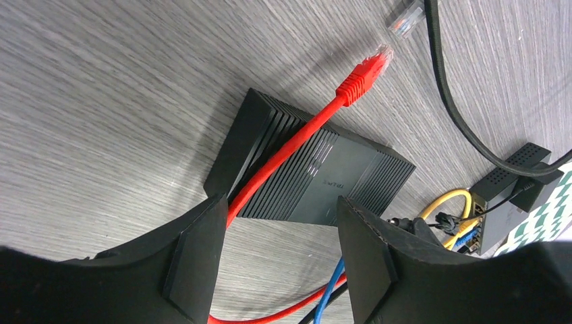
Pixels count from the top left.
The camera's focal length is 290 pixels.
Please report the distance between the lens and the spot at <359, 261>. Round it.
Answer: 10 cm
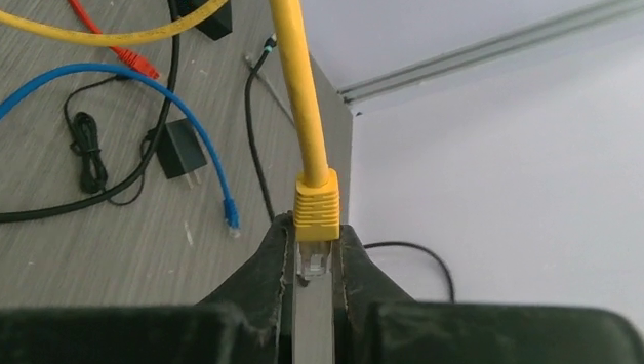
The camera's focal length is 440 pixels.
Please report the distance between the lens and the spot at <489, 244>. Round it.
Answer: 64 cm
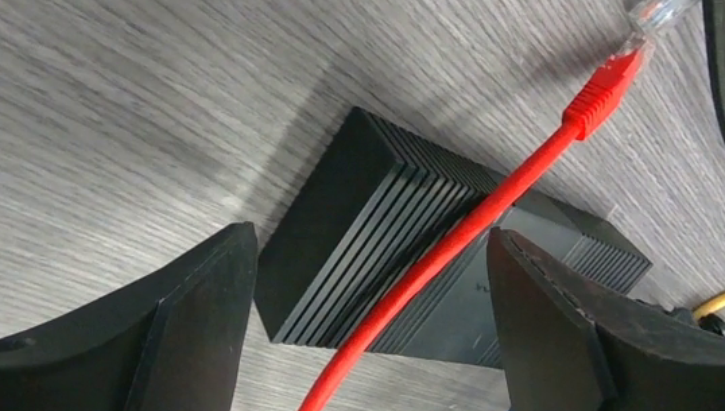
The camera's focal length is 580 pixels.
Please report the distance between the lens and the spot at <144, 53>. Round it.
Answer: 13 cm
